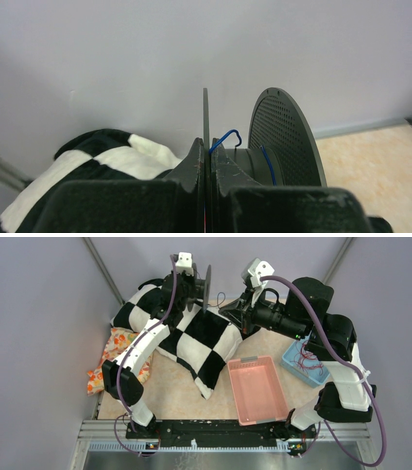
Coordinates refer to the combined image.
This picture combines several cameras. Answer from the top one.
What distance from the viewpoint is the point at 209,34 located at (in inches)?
15.11

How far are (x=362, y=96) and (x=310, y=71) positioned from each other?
0.221 m

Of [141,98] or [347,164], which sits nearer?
[141,98]

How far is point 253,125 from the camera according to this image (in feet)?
0.826

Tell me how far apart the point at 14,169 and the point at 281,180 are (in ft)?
2.262

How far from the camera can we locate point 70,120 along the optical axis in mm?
473

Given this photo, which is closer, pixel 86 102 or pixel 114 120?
pixel 86 102

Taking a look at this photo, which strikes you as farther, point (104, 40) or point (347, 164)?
point (347, 164)

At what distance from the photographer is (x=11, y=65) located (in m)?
0.365

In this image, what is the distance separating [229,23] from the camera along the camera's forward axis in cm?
37.4

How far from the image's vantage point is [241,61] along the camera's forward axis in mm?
435

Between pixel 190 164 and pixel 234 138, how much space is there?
528 mm

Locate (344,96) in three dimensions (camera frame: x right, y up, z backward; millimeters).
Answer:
(368, 55, -568)

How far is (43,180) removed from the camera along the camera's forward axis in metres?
0.372

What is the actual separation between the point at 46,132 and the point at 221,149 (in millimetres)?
534

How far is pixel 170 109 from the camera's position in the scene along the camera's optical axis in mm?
499

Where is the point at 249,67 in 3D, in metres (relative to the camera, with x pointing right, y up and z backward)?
(0.086, 0.104, -0.451)
